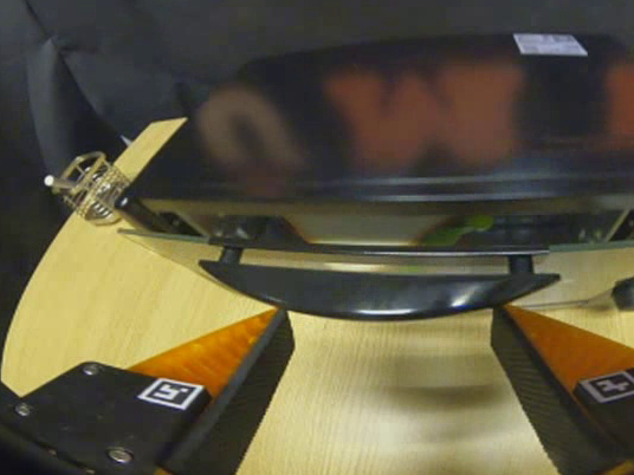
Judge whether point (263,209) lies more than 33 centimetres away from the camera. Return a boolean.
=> false
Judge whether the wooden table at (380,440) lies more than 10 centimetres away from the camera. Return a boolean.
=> true
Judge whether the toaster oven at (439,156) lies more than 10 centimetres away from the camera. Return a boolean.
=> true
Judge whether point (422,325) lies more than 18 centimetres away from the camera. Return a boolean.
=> true
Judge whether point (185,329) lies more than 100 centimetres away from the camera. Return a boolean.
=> false
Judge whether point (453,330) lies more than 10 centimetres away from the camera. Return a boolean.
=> true
